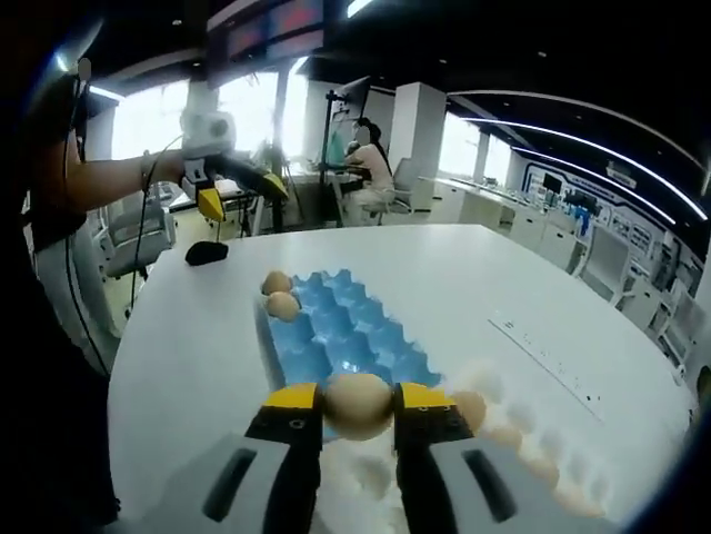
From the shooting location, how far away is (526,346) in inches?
11.22

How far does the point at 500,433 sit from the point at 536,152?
312.33 inches

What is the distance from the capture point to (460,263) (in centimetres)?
53.3

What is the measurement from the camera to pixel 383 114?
4.08 meters

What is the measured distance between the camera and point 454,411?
0.243ft

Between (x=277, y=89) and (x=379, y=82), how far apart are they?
4476 mm

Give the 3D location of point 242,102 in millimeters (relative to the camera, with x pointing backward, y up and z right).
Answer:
(-2764, 2843, -1931)

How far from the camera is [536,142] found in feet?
14.81

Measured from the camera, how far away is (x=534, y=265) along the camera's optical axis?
600 mm

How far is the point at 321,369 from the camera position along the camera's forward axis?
0.672 ft

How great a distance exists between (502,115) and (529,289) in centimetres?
563.0

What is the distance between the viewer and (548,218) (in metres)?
1.78

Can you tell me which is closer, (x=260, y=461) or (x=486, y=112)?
(x=260, y=461)

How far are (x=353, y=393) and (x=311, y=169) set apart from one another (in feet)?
7.48

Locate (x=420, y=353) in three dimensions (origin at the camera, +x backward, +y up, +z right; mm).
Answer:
(-231, -84, 66)

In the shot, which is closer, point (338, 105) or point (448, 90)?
point (338, 105)

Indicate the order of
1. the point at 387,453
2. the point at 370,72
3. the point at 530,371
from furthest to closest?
the point at 370,72 → the point at 530,371 → the point at 387,453

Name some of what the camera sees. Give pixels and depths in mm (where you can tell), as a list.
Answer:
- smooth tan egg (359, 405): 93 mm
- white moulded tray (522, 456)
- blue moulded egg tray (344, 334): 252 mm
